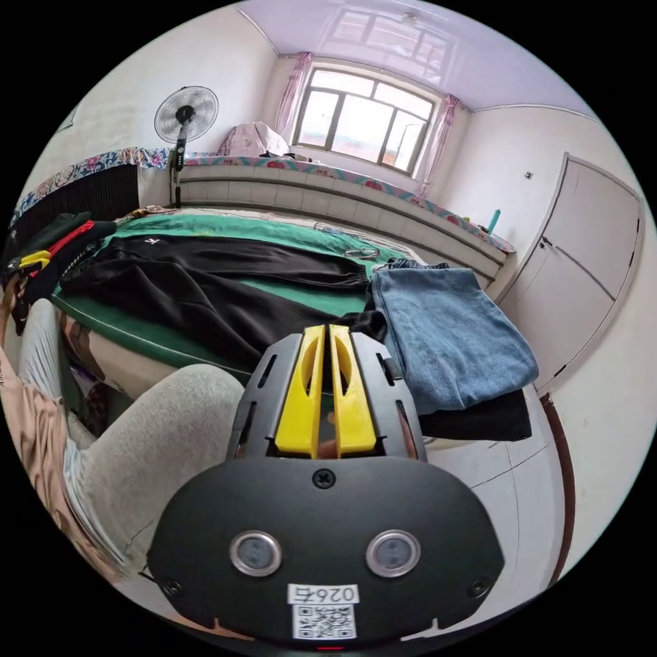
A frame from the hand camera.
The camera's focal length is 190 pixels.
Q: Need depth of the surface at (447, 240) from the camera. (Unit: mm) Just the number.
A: 1511
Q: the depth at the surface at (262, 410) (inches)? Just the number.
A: 2.7
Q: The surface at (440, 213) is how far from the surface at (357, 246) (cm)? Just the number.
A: 126.6
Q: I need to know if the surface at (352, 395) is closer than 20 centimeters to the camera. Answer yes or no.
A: yes
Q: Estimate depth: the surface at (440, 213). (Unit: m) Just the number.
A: 1.340
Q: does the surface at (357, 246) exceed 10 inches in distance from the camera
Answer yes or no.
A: yes
